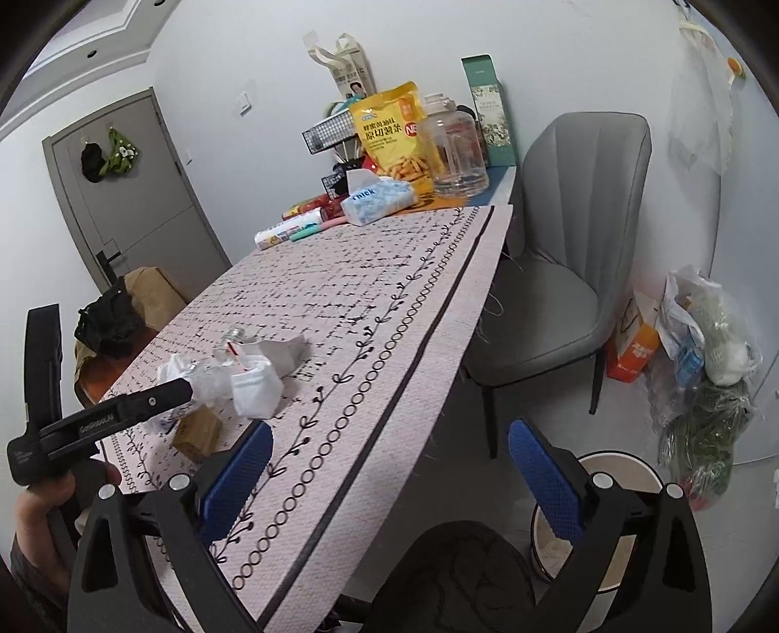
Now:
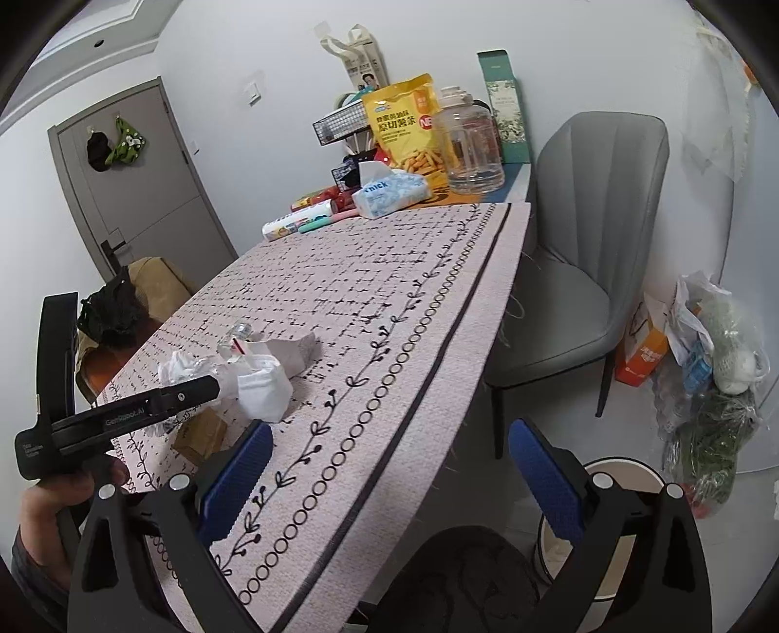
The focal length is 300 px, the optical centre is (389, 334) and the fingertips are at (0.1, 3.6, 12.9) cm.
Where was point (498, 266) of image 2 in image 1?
[478, 267]
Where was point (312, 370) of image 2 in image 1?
[302, 370]
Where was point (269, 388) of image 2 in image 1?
[260, 386]
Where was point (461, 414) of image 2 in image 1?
[439, 405]
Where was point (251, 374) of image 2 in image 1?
[243, 373]
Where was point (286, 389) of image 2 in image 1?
[276, 387]
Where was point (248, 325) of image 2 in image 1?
[242, 330]
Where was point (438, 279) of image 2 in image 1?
[420, 281]
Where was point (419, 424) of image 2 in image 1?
[400, 415]
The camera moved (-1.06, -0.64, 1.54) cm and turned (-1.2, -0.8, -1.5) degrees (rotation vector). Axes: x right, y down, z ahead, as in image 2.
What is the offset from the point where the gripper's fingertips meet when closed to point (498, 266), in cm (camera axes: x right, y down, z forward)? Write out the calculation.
Match in image 1: (478, 267)
Lens distortion: too large to triangulate
Estimated depth ≈ 30.5 cm
Right of the camera ≈ 11.8 cm
Down from the camera ≈ -7.3 cm
Offset = (right, down, depth) - fingertips = (11.8, -7.3, 30.5) - (0.1, 3.6, 12.9) = (11.7, -10.9, 17.6) cm
Would the fingertips close on that exact spot? no
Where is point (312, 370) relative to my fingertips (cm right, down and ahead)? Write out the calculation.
Match in image 1: (302, 370)
Lens distortion: small
Corrected for the turn = (302, 370) rotated by (1.2, 0.8, 1.5) degrees = (306, 361)
Disparity in y = 361 - 370 = -9 px, too small to triangulate
Estimated depth ≈ 25.9 cm
Right of the camera ≈ -6.8 cm
Down from the camera ≈ 3.3 cm
Offset = (right, down, depth) - fingertips = (-6.8, 3.3, 25.9) - (0.1, 3.6, 12.9) = (-6.9, -0.3, 13.0) cm
Would the fingertips close on that exact spot? no
